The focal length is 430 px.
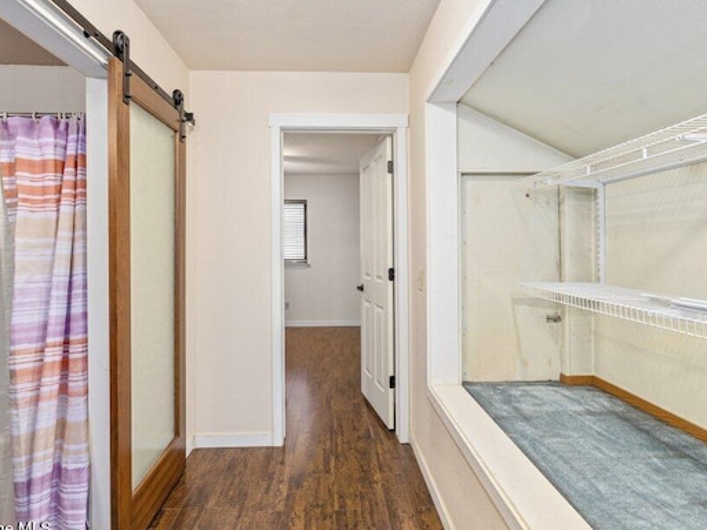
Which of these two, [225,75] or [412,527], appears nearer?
[412,527]

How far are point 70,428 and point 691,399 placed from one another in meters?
2.42

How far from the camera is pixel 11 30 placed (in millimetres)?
1942

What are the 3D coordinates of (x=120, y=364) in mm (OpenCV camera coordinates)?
(-921, 391, 1670)

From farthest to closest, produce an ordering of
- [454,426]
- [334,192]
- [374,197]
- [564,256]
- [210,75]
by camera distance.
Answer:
1. [334,192]
2. [374,197]
3. [210,75]
4. [564,256]
5. [454,426]

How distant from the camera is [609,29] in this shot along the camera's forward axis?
127 cm

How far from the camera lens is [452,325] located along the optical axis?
2.11 meters

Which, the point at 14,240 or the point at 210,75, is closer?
the point at 14,240

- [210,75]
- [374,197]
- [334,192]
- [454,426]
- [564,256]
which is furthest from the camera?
[334,192]

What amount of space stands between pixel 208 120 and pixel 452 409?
2203mm

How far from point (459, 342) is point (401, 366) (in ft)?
2.44

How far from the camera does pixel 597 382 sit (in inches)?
81.8

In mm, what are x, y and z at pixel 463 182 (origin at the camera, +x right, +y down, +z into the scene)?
(573, -432, 2222)

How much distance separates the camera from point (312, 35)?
222 centimetres

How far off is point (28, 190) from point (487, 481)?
208 centimetres

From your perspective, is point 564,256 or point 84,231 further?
point 564,256

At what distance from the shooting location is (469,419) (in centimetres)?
170

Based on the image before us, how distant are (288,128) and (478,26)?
1.56 m

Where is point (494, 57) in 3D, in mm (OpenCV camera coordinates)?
(531, -789, 1613)

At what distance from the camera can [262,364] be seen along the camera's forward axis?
271 centimetres

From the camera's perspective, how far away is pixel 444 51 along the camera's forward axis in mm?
1819

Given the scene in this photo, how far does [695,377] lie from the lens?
4.88 ft

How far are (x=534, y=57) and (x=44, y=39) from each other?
5.64ft
